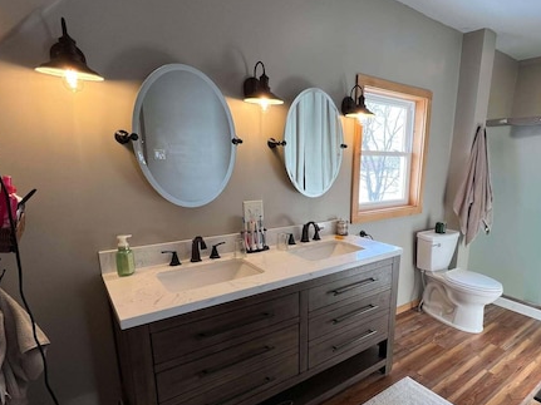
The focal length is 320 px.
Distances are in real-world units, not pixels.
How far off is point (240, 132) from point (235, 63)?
0.34 meters

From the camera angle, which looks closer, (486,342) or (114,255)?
(114,255)

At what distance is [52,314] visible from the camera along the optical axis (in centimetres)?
154

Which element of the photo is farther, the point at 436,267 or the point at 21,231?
the point at 436,267

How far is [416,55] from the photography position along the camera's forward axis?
2438 millimetres

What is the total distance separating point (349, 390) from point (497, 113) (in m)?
3.04

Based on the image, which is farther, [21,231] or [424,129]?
[424,129]

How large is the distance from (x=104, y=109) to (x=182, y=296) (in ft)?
2.87

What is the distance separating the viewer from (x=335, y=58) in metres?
2.11

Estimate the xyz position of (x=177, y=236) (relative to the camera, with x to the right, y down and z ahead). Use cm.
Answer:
(-45, 19, 174)

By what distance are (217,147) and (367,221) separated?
1258 mm

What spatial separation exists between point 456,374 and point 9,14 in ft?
9.14

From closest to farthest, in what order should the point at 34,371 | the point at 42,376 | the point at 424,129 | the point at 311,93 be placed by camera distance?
the point at 34,371 < the point at 42,376 < the point at 311,93 < the point at 424,129

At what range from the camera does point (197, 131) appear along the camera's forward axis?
5.67 ft

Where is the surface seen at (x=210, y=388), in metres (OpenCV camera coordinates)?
(-0.24, 0.78, 1.33)

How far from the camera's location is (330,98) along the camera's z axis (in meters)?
2.12

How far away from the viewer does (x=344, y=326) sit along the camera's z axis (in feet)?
5.57

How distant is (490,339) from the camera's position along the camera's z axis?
88.9 inches

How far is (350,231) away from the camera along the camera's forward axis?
2.34 m

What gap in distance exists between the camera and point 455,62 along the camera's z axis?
266cm

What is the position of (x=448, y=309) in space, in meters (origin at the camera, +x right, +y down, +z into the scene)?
(1.58, 0.94, 2.55)

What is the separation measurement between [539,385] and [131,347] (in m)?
2.35

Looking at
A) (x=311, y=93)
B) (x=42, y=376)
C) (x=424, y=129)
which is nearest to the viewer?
(x=42, y=376)
